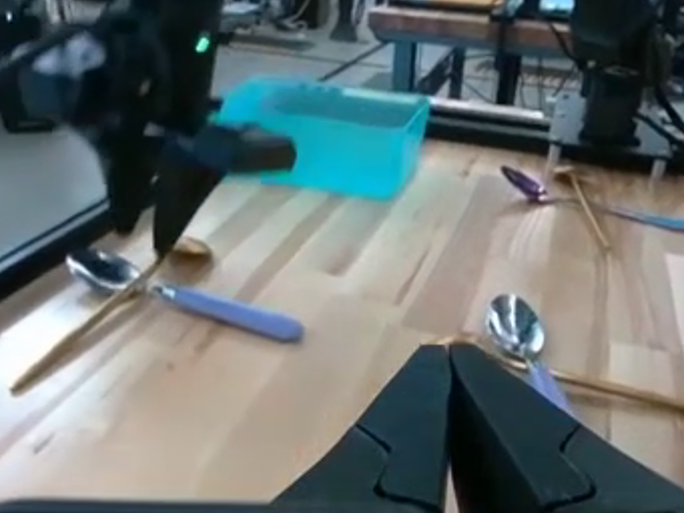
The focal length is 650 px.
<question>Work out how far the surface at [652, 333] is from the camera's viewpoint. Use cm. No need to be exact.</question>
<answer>around 40 cm</answer>
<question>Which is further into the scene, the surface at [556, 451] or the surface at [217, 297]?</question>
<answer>the surface at [217, 297]</answer>
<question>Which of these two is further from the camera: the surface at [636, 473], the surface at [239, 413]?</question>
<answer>the surface at [239, 413]</answer>
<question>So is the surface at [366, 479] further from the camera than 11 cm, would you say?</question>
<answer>no</answer>
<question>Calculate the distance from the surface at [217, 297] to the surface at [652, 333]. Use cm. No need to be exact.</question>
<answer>around 28 cm</answer>
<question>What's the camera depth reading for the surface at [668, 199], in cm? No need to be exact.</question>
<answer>around 60 cm</answer>
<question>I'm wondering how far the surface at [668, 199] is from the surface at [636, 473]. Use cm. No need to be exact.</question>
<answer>around 61 cm</answer>
